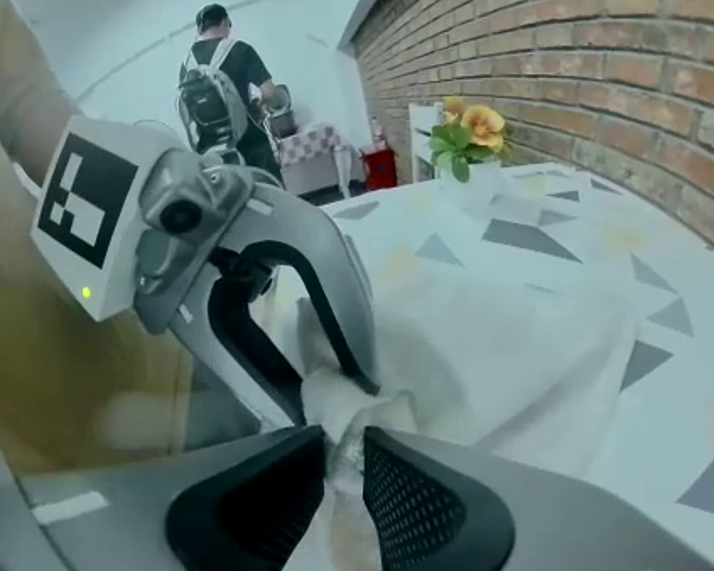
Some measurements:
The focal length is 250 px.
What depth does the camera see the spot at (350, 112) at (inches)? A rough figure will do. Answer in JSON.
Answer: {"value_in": 84}
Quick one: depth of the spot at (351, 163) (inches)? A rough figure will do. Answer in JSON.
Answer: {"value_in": 83}
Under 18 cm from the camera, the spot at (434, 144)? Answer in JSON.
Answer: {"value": false}
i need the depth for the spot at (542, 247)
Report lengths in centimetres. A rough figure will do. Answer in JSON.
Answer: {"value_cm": 25}
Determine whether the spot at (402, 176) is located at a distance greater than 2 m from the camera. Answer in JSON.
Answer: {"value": false}
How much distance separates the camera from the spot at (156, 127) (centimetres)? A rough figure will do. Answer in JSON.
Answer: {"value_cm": 8}
